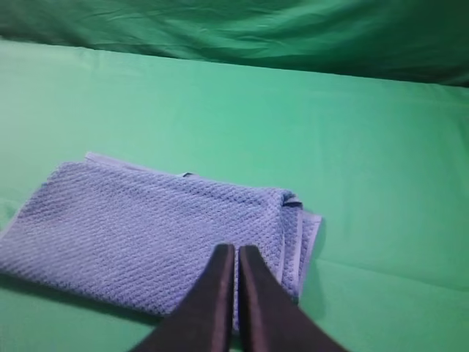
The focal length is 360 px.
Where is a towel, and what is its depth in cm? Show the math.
Location: (113, 231)
Opposite edges: (145, 311), (170, 174)
Apparent size = sqrt((170 - 145)**2 + (311 - 174)**2) = 139 px
Actual size ~ 19.5 cm
Depth = focal length * actual size / apparent size = 360 * 19.5 / 139 = 50.5 cm
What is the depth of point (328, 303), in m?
0.449
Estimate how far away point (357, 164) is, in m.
0.554
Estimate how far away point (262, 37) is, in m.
0.681
